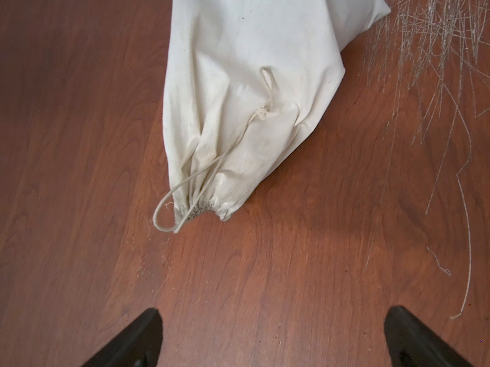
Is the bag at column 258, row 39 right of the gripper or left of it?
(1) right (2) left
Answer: 2
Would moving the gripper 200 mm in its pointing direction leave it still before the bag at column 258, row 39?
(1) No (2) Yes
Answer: 1
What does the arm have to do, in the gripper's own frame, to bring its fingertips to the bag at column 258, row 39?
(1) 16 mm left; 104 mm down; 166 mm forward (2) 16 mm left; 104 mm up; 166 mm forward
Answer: 2
